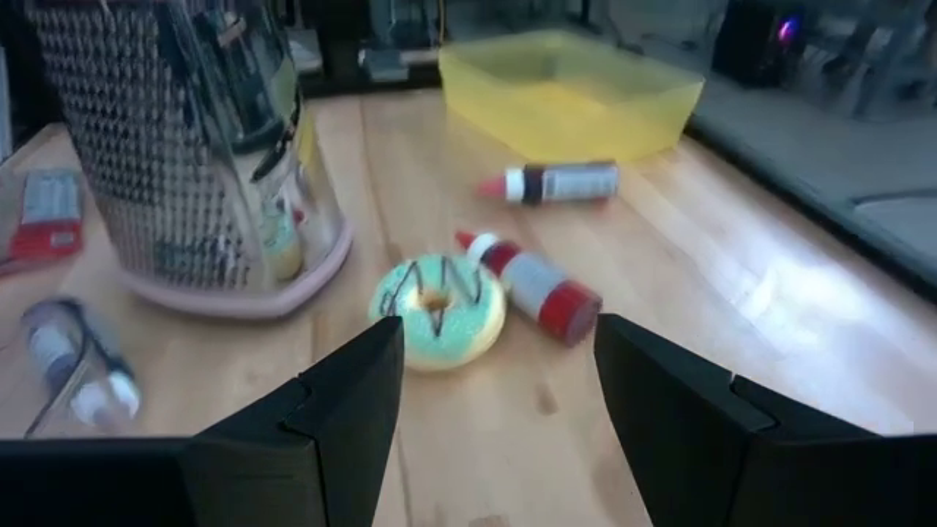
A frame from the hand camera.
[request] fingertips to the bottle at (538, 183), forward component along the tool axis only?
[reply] roughly 30.6 centimeters
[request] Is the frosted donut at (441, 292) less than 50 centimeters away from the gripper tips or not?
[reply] yes
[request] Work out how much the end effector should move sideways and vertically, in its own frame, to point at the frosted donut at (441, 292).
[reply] left by 2.6 centimeters; down by 6.7 centimeters
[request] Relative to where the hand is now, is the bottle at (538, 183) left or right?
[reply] right
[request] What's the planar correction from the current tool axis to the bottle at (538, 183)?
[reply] right by 5.0 centimeters; down by 2.7 centimeters
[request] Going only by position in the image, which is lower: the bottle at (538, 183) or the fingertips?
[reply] the fingertips
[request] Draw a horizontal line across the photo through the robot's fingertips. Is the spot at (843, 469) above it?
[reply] no
